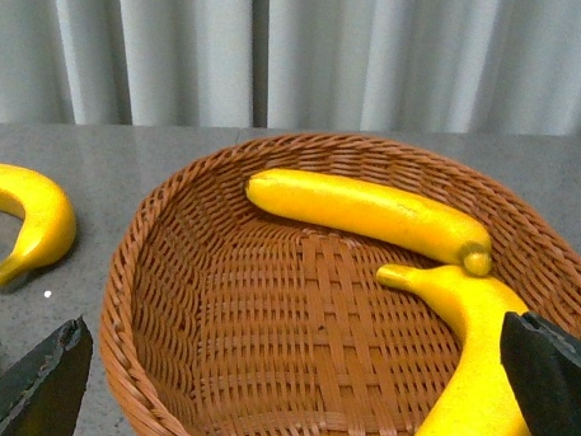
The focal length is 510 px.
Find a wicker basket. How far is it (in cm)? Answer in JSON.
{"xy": [279, 379], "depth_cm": 27.4}
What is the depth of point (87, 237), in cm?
41.8
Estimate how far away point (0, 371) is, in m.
0.294
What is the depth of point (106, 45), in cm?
62.8
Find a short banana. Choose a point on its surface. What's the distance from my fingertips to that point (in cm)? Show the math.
Where the fingertips would meet: at (278, 328), depth ≈ 10.0 cm
Short banana: at (413, 221), depth ≈ 34.0 cm
Forward = object depth - fingertip depth = 34.0 - 10.0 = 24.0 cm
Right of the fingertips ≈ 11.0 cm
Down from the fingertips ≈ -1.8 cm
Distance = √(forward² + right² + down²) = √(24.0² + 11.0² + (-1.8)²) = 26.5 cm
